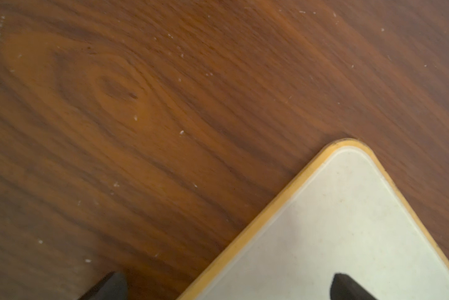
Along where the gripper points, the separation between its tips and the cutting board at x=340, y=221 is 3.7 centimetres.
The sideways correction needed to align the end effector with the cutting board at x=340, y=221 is 7.0 centimetres right.
